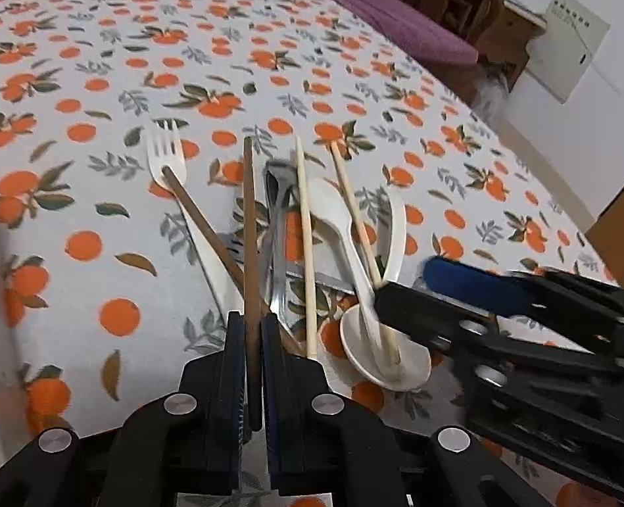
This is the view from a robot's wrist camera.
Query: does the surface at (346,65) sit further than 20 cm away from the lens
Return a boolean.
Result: True
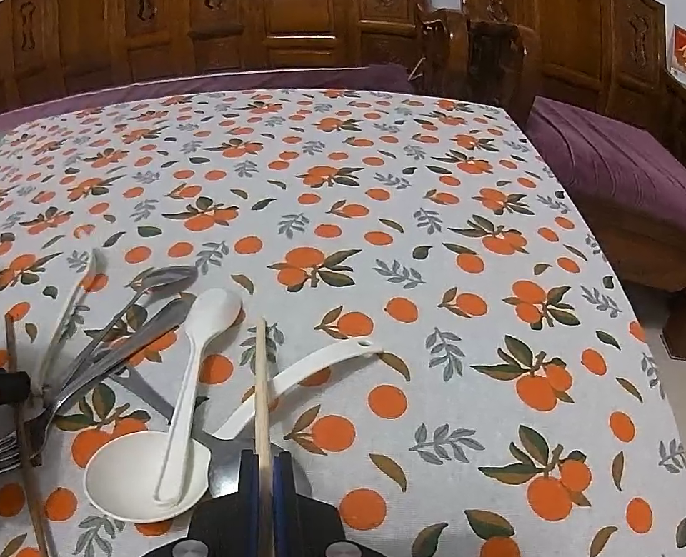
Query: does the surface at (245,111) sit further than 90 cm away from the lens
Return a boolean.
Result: False
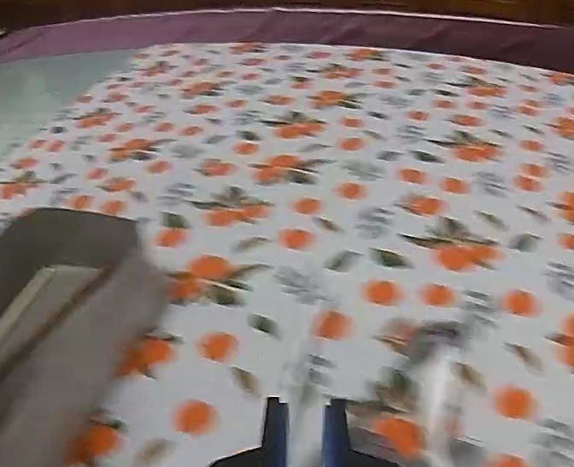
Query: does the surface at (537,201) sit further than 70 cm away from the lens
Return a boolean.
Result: False
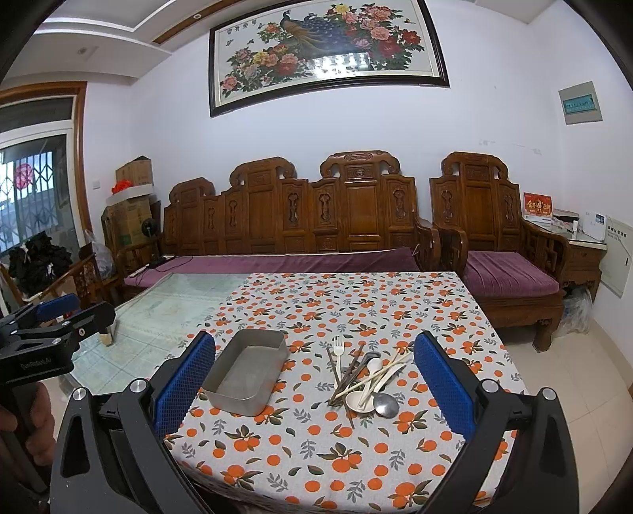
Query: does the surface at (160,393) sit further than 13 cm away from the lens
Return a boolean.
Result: False
